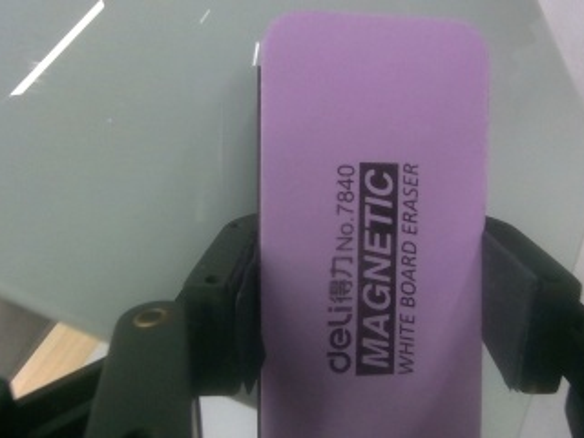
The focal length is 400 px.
Please report the distance between the lens and the eraser seen at <375, 227>.
(A) 2.1 inches
(B) 3.3 inches
B
Q: distance between the surface at <311, 274> and the surface at <358, 305> in inches?
0.5 inches
What's the 3D distance the eraser seen at <375, 227> to the board seen at <104, 165>?
(A) 3.9 inches
(B) 2.6 inches
B
